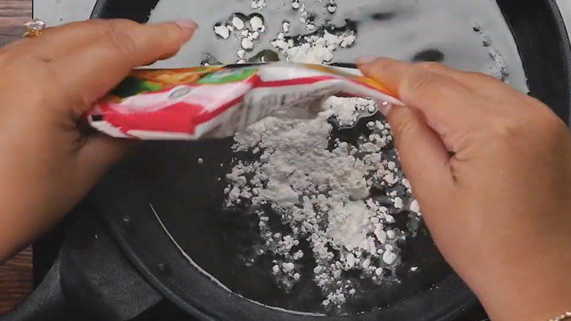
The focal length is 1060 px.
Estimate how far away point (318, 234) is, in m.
0.608
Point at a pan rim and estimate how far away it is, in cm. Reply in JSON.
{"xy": [465, 294], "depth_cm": 56.7}
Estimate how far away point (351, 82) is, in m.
0.535
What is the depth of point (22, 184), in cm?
51.1
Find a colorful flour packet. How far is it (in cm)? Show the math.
Pixel: (224, 98)
Endpoints: (87, 115), (383, 86)
Apparent size = sqrt((383 - 87)^2 + (115 - 86)^2) = 297 px
Real size ≈ 14.8 cm
Distance from the camera = focal length * real size / apparent size = 1060 * 14.8 / 297 = 52.8 cm
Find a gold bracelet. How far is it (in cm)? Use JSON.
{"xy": [555, 319], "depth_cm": 50.2}
